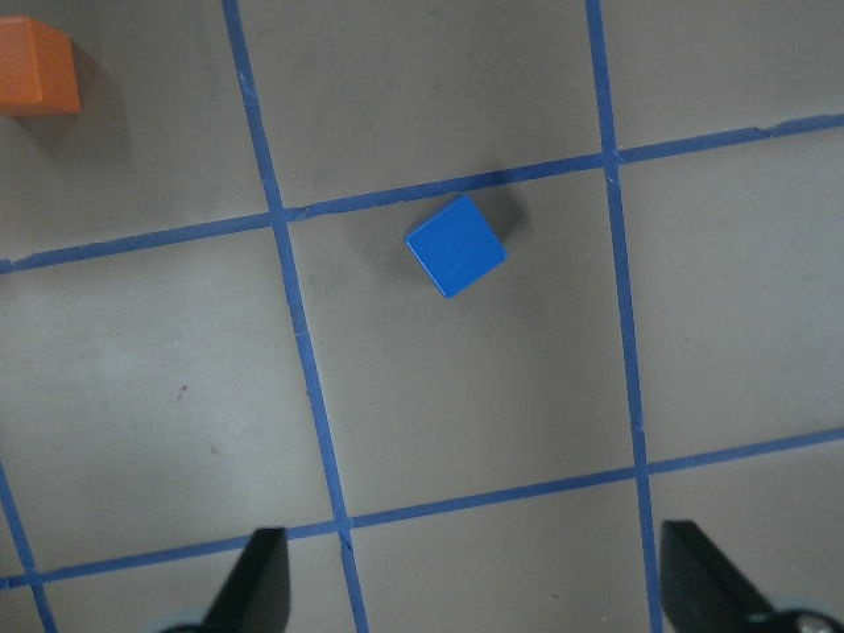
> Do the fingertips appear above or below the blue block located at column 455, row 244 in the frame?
Below.
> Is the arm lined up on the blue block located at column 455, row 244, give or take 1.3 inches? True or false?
False.
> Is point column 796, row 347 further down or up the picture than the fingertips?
Up.
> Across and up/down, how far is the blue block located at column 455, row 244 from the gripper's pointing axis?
Right 0.7 centimeters, up 7.7 centimeters.
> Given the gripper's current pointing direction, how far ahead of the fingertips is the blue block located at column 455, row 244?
24.0 centimeters.
